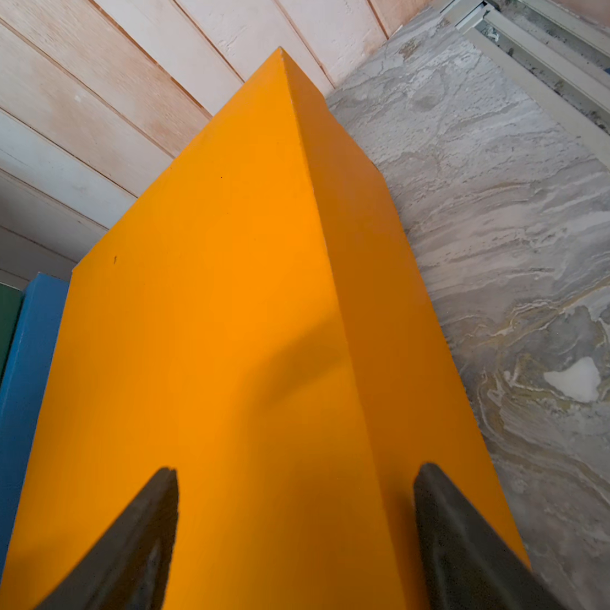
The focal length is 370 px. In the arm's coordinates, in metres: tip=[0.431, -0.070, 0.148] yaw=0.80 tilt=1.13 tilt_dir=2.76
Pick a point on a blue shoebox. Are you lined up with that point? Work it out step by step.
Blue shoebox: pixel (21, 410)
Where the gripper would land if lowered vertically: (335, 491)
Error right in the picture ~ -0.314 m
Error up in the picture ~ 0.060 m
Picture right, in the arm's axes = (cos(yaw), sin(yaw)) = (cos(0.80), sin(0.80)) = (0.697, 0.717)
Picture up, in the arm's axes = (-sin(yaw), cos(yaw)) = (-0.717, 0.697)
Move = error right * picture right + error up * picture up = -0.314 * (0.697, 0.717) + 0.060 * (-0.717, 0.697) = (-0.262, -0.183) m
New position = tip + move = (0.431, -0.070) + (-0.262, -0.183) = (0.169, -0.253) m
Distance to move = sqrt((-0.262)**2 + (-0.183)**2) = 0.320 m
Lined up (within 0.02 m)? 0.320 >= 0.02, so no
